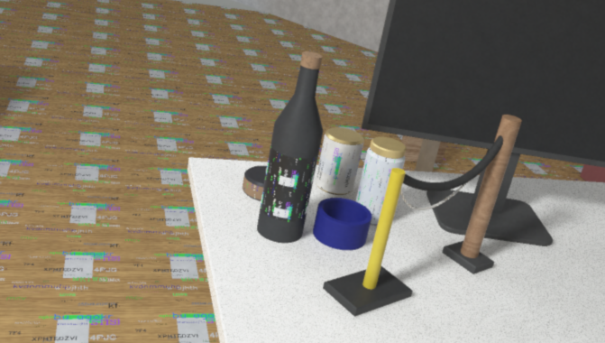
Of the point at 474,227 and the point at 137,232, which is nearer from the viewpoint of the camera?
the point at 474,227

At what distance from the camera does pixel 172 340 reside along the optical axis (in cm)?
185.3

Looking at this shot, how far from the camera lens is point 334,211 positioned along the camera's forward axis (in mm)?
1175

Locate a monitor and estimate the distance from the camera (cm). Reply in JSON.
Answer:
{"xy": [532, 64], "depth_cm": 118.1}

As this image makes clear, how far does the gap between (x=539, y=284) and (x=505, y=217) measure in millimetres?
213

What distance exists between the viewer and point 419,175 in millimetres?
1444

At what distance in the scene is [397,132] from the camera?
123.0 centimetres

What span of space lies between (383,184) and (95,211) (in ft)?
4.855

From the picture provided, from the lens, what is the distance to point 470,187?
4.707 feet

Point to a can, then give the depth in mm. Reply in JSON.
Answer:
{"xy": [339, 161], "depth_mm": 1258}

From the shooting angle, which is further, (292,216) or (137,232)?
(137,232)

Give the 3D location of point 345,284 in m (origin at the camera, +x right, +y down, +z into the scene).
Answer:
(0.063, 0.164, 0.997)

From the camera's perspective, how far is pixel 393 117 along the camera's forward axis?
1.218m

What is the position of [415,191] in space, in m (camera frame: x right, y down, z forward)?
(0.225, 0.041, 1.366)

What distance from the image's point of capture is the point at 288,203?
1.071 metres

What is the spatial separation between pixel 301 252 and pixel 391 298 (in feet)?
0.560

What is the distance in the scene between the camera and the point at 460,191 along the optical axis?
4.527 ft

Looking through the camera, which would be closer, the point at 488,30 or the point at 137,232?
the point at 488,30

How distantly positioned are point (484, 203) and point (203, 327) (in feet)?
3.532

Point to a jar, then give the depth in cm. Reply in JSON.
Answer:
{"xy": [379, 173], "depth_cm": 116.1}
